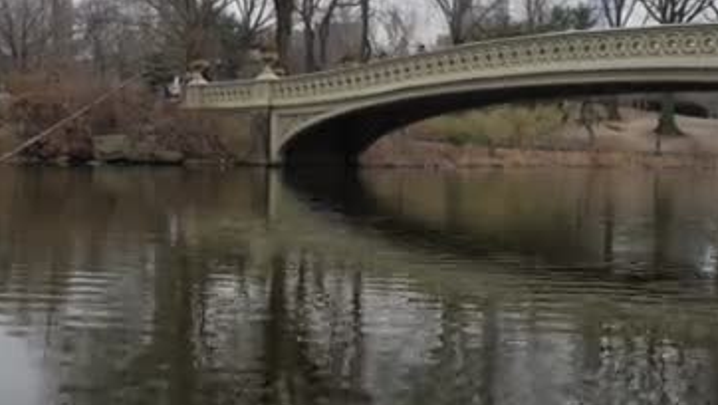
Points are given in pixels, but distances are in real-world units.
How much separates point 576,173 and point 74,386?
1118 inches

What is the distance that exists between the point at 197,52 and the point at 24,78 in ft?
23.1

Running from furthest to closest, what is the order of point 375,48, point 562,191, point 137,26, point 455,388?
point 375,48 → point 137,26 → point 562,191 → point 455,388

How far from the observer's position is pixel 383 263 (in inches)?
425

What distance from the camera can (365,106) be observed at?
2537 centimetres

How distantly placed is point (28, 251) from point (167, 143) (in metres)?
19.2

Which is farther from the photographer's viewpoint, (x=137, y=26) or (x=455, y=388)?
(x=137, y=26)

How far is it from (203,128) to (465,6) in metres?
17.1

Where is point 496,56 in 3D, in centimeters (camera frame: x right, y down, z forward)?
(288, -306, 2180)

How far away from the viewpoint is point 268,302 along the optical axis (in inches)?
322

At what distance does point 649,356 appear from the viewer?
6767 millimetres

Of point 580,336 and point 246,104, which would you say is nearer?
point 580,336

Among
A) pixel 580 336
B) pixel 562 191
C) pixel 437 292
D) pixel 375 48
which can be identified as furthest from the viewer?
pixel 375 48

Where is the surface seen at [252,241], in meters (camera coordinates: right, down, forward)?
(-1.26, 0.46, 12.13)

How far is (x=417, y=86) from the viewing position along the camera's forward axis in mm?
23564

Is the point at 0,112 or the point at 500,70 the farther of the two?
the point at 0,112

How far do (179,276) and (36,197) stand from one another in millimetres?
8999

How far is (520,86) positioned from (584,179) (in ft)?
26.8

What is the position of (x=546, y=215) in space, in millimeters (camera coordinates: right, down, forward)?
(3088, 213, 17231)

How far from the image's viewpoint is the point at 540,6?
4896 centimetres

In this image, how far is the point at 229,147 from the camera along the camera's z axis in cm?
2961

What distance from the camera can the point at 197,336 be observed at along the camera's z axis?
6.77m

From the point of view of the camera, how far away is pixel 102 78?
1192 inches
